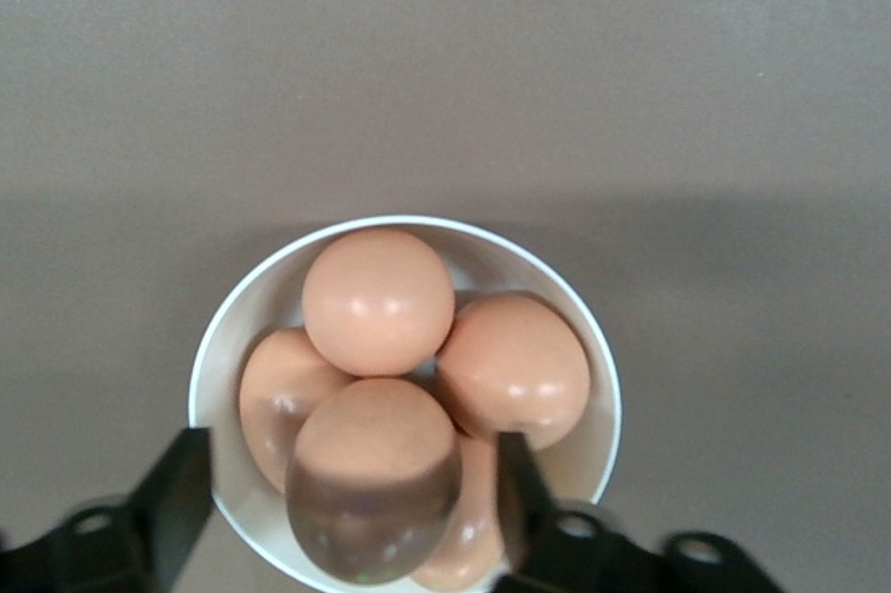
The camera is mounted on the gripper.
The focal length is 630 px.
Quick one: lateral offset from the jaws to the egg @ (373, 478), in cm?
0.5 to the right
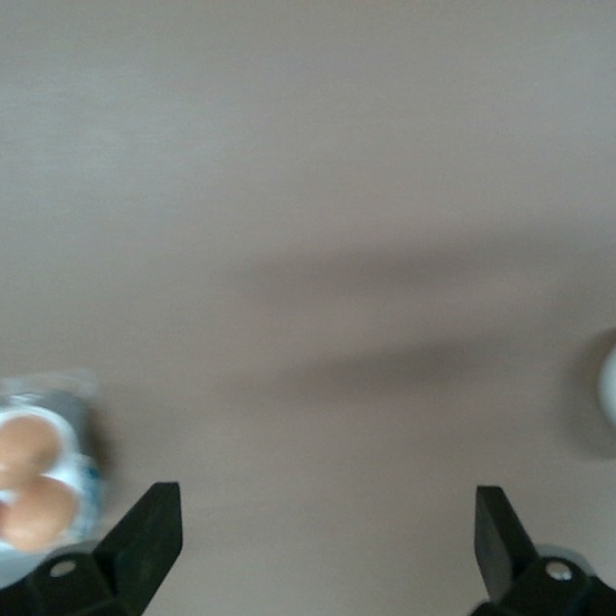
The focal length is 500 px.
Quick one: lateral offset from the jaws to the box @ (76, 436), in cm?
18.2 to the left
